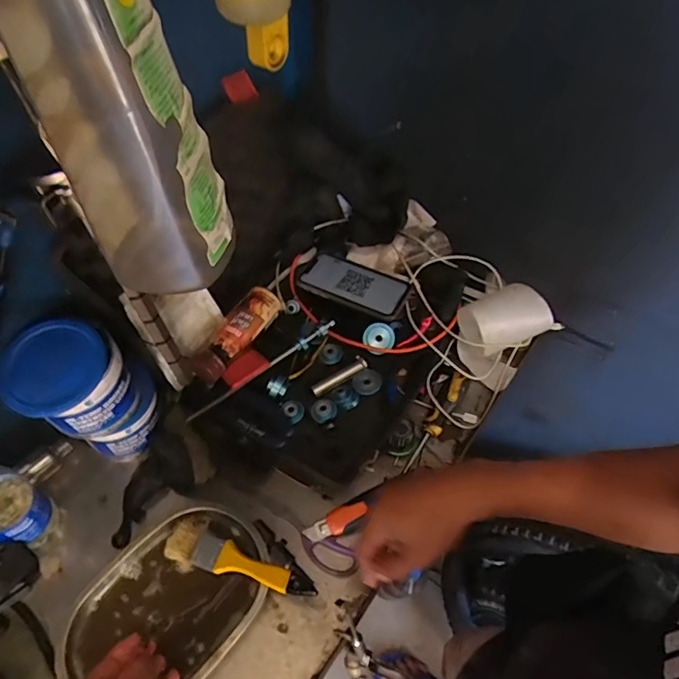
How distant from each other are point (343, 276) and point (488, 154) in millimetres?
245

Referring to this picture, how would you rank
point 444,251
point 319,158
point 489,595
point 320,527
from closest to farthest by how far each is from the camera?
1. point 320,527
2. point 319,158
3. point 444,251
4. point 489,595

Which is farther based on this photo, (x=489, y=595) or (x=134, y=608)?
(x=489, y=595)

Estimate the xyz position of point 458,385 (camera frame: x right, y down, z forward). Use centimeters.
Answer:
(15.6, 6.0, 65.4)

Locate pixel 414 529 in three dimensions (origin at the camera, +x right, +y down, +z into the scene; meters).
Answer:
(0.068, 0.172, 0.452)

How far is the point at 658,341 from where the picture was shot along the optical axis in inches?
27.34

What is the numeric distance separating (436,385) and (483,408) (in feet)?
0.236

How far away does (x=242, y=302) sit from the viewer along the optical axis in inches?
25.65

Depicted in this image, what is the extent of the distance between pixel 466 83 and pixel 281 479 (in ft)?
1.603

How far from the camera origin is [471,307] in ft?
2.197

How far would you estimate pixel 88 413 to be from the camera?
0.510 m

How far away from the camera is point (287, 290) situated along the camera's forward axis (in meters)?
0.727

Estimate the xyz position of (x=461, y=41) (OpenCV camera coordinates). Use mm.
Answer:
(113, -275, 460)

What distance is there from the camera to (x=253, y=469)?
612mm

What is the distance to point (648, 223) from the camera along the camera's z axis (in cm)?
54.9

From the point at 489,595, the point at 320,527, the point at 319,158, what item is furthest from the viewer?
the point at 489,595

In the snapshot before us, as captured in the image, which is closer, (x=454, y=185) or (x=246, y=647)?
(x=246, y=647)

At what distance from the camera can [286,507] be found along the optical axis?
23.73 inches

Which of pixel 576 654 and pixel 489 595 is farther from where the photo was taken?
pixel 489 595

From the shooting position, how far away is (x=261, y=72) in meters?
0.589

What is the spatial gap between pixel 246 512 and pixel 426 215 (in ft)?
1.578

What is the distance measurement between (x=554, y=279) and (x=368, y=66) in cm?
37.2

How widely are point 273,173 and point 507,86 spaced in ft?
1.000
